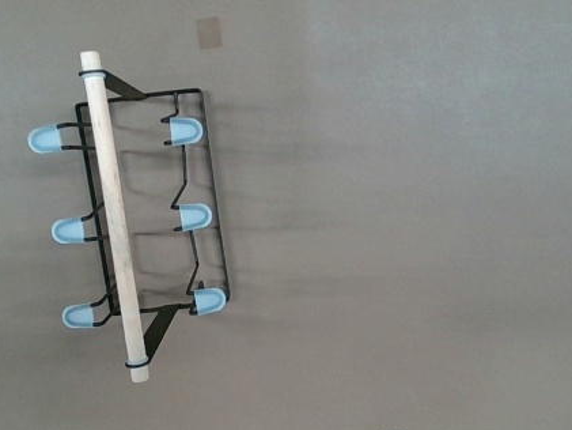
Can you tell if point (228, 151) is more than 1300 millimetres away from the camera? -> No.
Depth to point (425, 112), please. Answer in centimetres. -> Approx. 56.7 centimetres.
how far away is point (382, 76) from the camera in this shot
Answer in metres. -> Approx. 0.560 metres.
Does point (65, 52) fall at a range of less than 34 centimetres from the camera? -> No.
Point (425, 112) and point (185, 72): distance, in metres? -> Approx. 0.254 metres.
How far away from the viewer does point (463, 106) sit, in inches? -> Approx. 22.4 inches.
